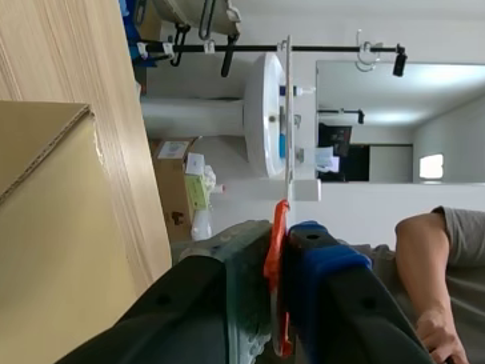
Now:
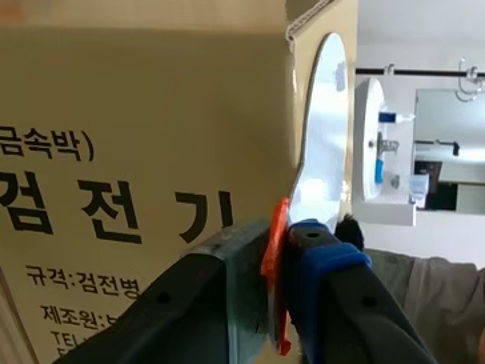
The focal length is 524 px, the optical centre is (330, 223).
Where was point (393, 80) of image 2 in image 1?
[291, 54]
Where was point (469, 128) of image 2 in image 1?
[374, 93]
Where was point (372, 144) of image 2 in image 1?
[274, 119]
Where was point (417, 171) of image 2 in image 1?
[323, 142]
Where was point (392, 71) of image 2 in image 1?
[288, 46]
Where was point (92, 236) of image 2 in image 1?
out of view
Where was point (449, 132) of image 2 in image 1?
[355, 98]
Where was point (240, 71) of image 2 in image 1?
out of view
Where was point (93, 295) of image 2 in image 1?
out of view
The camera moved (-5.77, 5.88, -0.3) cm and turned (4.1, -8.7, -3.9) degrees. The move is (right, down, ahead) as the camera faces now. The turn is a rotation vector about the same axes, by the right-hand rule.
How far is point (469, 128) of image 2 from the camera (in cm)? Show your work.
Match in image 1: (374, 93)
Lens distortion: small
Without the rotation = (374, 93) rotated by (-4.1, 8.7, 3.9) degrees = (462, 135)
Shift in x = 462 − 469 = -7 px, too small to triangulate
Depth ≈ 270.9 cm
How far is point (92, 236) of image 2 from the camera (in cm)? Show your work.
Match in image 1: out of view, so can't triangulate
Depth ≈ 14.8 cm
